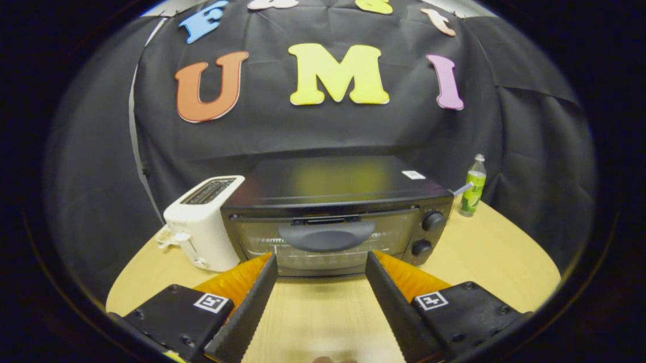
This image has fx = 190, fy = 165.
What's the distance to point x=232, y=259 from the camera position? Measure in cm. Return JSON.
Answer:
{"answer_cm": 29.2}
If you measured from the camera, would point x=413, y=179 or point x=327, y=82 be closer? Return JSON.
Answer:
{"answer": "point x=413, y=179"}
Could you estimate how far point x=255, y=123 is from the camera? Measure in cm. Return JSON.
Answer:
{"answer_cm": 55.3}
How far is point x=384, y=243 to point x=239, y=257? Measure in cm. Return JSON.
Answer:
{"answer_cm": 22.4}
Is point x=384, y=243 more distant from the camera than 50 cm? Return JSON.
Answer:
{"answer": false}
